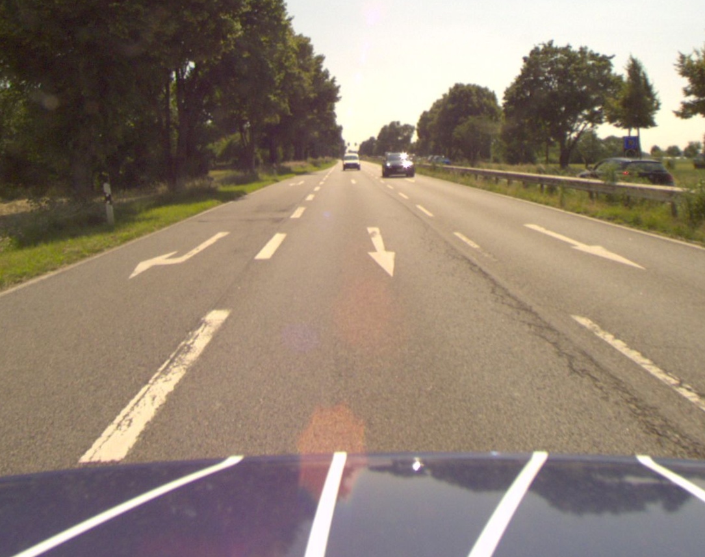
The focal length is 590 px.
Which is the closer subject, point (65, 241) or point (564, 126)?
point (65, 241)

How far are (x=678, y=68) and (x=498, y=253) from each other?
3126 centimetres

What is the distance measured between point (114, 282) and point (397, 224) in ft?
23.8

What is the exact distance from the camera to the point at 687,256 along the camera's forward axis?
9196 millimetres

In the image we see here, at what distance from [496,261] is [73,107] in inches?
586

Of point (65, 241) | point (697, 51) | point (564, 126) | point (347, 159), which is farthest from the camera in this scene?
point (347, 159)

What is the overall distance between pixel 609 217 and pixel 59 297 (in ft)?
35.4

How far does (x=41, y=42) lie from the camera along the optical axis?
15.1 meters

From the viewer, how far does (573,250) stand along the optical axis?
1001 cm

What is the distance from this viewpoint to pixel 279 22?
23.9 metres

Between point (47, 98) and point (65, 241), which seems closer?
point (65, 241)

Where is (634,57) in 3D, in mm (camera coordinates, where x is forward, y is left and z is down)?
(41949, -20959, -16324)

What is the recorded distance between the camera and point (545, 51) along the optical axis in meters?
50.1

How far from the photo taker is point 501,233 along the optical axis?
40.2 ft

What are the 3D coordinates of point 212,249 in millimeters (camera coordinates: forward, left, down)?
(10947, 2583, -558)

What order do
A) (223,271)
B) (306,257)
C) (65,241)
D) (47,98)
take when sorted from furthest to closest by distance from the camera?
(47,98), (65,241), (306,257), (223,271)

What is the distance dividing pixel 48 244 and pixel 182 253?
3759 millimetres

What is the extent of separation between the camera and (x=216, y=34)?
17.4 m

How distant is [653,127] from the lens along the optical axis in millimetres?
42358

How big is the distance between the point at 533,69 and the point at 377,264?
154ft

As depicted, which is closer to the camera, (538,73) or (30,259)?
(30,259)

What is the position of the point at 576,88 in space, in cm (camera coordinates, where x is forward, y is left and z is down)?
(5393, -2118, -1791)

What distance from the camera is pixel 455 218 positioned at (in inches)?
583
